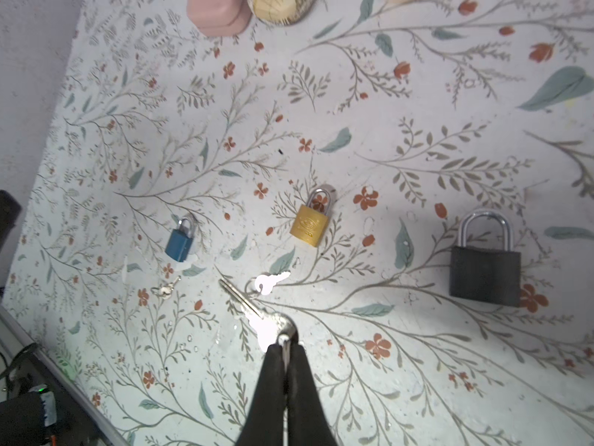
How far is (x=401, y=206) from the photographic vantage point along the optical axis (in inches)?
7.00

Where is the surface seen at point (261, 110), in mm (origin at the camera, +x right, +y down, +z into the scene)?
(-35, -102, 237)

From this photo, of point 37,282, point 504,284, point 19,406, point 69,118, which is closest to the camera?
point 504,284

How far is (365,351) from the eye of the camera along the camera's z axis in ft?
0.58

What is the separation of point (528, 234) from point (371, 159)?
10.1cm

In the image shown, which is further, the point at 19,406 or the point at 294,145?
the point at 19,406

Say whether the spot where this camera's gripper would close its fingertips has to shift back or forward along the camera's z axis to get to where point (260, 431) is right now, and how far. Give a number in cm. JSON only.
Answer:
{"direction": "back", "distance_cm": 3.6}

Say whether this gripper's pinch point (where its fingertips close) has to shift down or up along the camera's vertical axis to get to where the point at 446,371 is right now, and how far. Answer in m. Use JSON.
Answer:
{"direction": "down", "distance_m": 0.036}

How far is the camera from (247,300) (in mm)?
218

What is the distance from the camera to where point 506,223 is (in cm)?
14.7

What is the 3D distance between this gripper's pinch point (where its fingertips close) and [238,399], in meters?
0.15

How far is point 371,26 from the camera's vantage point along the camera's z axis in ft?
0.66

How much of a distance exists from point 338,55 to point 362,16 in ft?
0.11

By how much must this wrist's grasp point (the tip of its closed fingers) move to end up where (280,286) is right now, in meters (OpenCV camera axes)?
(-0.009, 0.001, 0.111)

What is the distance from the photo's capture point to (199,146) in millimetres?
265

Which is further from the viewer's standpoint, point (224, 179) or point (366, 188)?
point (224, 179)

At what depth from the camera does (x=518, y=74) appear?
15.9cm

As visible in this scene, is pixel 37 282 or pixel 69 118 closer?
pixel 37 282

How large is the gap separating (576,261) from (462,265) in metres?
0.05

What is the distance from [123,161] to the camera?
31.8 cm

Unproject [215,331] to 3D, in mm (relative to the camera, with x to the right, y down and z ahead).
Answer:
(-75, 93, 227)

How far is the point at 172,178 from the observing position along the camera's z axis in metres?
0.28

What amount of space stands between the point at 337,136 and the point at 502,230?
124mm

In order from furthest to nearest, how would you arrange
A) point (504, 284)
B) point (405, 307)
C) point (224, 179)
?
point (224, 179)
point (405, 307)
point (504, 284)

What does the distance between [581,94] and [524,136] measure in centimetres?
3.3

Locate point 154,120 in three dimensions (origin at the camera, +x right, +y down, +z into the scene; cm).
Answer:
(-17.9, -12.1, 30.2)

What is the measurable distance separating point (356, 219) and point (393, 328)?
0.242ft
